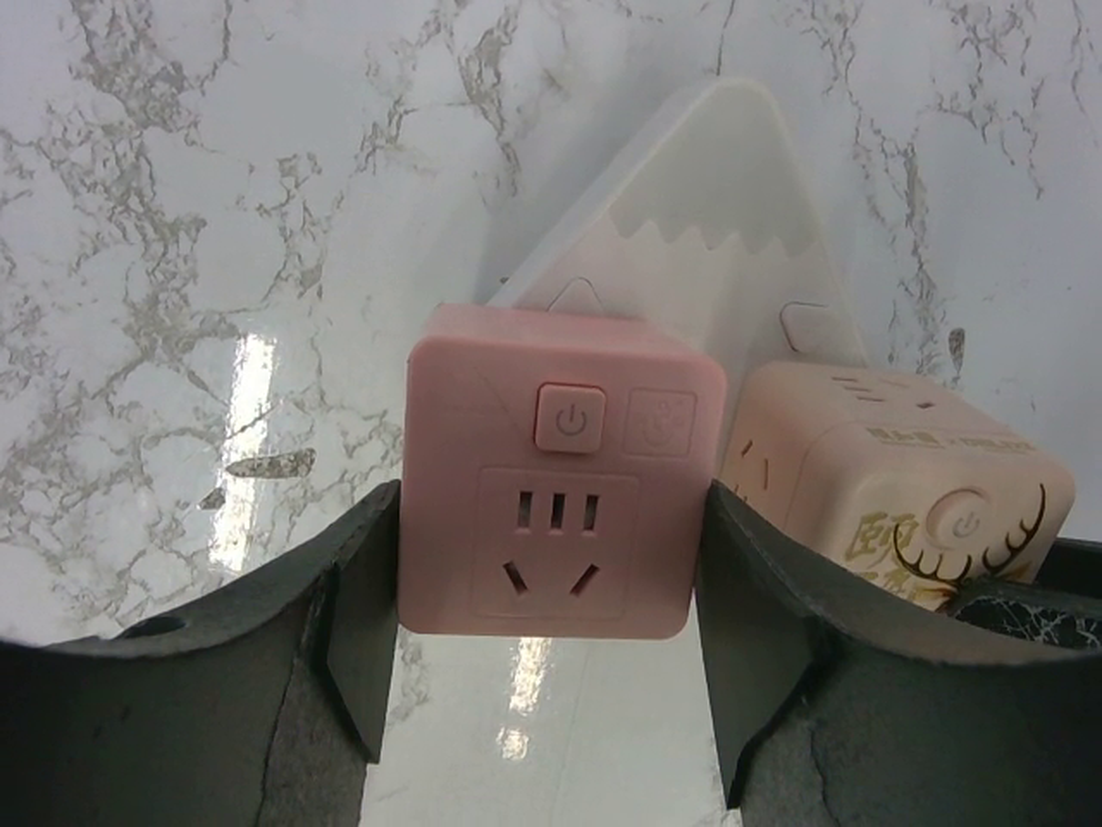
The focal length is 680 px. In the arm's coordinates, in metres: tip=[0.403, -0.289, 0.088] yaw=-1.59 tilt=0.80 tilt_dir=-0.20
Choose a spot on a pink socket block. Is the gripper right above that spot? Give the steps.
Pink socket block: at (563, 431)
Where the gripper would land: (553, 500)
Offset right in the picture ≈ -0.002 m
Offset up in the picture ≈ 0.018 m
Picture right, in the arm's axes = (cos(yaw), sin(yaw)) = (cos(-1.59), sin(-1.59)) = (-0.019, -1.000)
Picture up, in the arm's axes = (-sin(yaw), cos(yaw)) = (1.000, -0.019)
Move = offset right × picture right + offset up × picture up = -0.002 × (-0.019, -1.000) + 0.018 × (1.000, -0.019) = (0.018, 0.002) m
New position = tip + move = (0.403, -0.289) + (0.018, 0.002) = (0.421, -0.287) m
Length of the move = √(0.018² + 0.002²) = 0.018 m
Lined up (within 0.02 m)? 0.018 < 0.02, so yes
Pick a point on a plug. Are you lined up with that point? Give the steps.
Plug: at (873, 466)
Where the gripper would land: (553, 500)
Offset right in the picture ≈ 0.061 m
Offset up in the picture ≈ 0.009 m
Picture right, in the arm's axes = (cos(yaw), sin(yaw)) = (cos(-1.59), sin(-1.59)) = (-0.019, -1.000)
Picture up, in the arm's axes = (-sin(yaw), cos(yaw)) = (1.000, -0.019)
Move = offset right × picture right + offset up × picture up = 0.061 × (-0.019, -1.000) + 0.009 × (1.000, -0.019) = (0.008, -0.061) m
New position = tip + move = (0.403, -0.289) + (0.008, -0.061) = (0.411, -0.350) m
Length of the move = √(0.008² + (-0.061)²) = 0.062 m
Lined up (within 0.02 m)? 0.062 ≥ 0.02, so no
